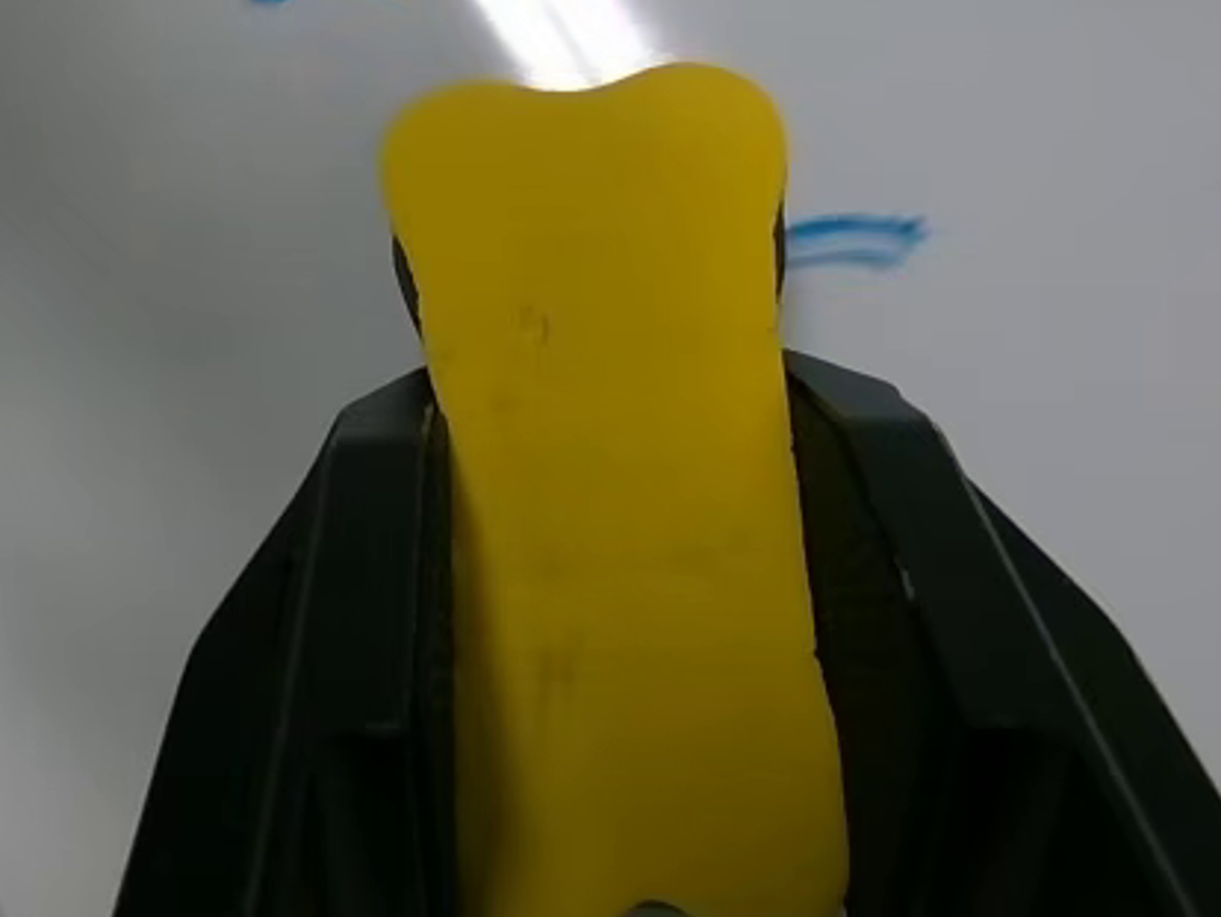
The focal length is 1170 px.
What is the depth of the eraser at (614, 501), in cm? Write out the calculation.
Real size ~ 6.0 cm
Edges: (578, 91), (649, 899)
Size in the image = sqrt((649 - 578)**2 + (899 - 91)**2) = 811 px
Distance from the camera = focal length * real size / size in the image = 1170 * 6.0 / 811 = 8.7 cm
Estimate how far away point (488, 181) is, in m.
0.093
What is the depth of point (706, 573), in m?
0.080
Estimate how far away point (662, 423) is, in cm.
8.5
